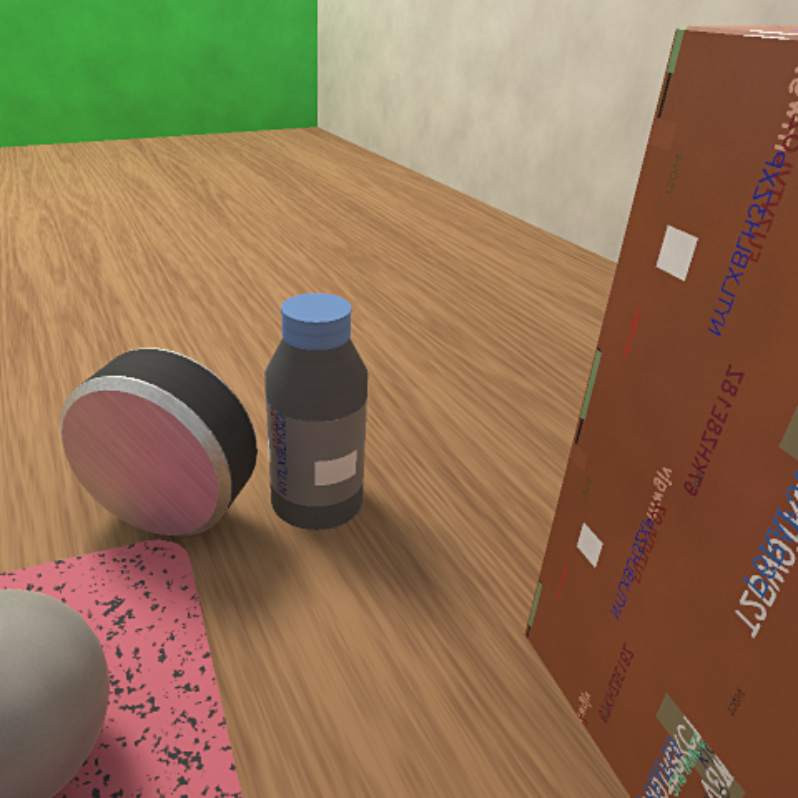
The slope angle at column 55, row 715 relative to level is 64°.
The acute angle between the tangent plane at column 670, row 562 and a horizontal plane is 90°.
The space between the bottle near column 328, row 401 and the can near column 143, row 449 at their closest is 0.8 cm.
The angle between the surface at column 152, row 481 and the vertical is 0°.
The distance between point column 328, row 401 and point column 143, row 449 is 8.1 cm.
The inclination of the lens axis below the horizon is 32°.
